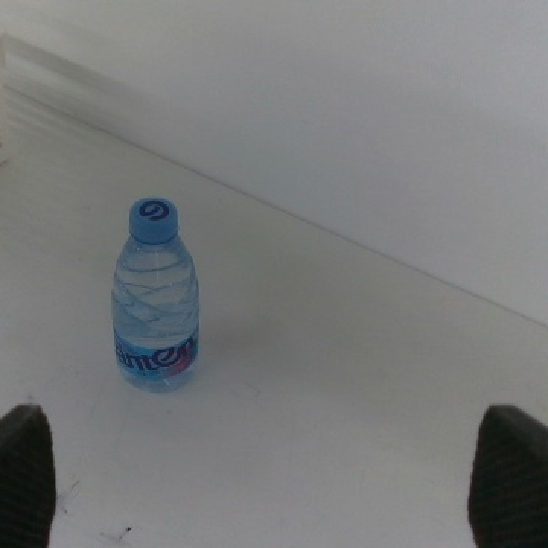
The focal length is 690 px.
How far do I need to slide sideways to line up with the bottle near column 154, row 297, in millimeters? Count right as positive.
-56
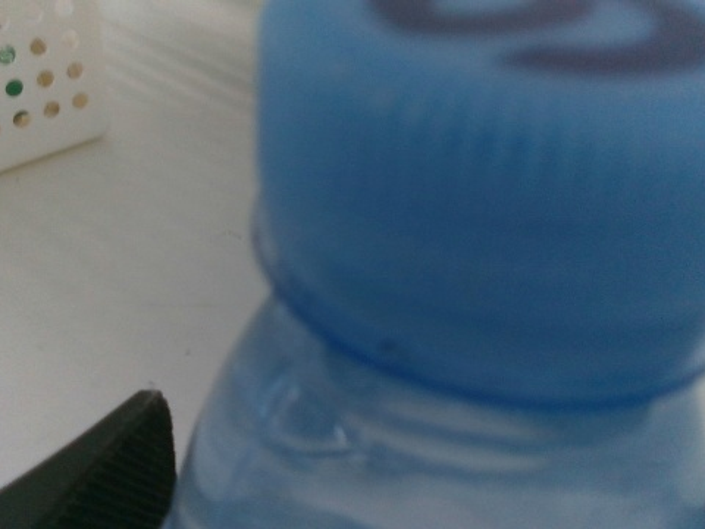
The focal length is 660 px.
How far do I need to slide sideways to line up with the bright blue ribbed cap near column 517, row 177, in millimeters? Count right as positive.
+71
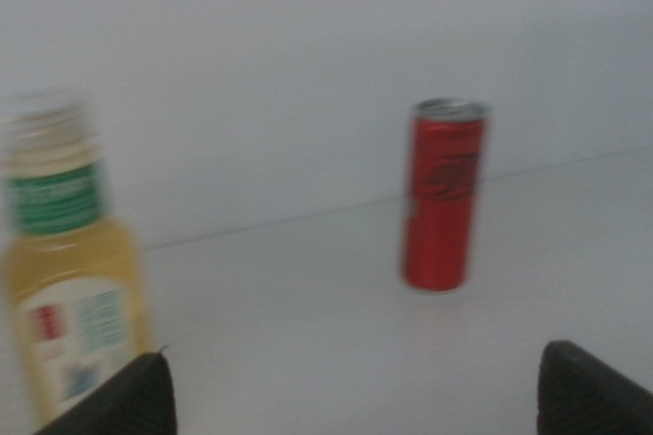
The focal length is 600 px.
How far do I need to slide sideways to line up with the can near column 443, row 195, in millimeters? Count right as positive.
+75
